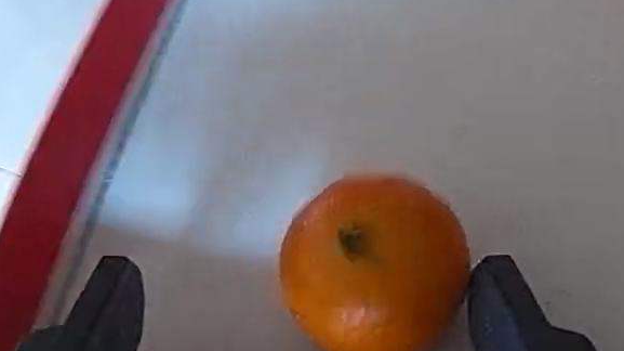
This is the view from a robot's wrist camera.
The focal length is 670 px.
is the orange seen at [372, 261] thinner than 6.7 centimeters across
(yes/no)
yes
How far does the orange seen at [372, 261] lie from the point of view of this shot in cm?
10.5 centimeters
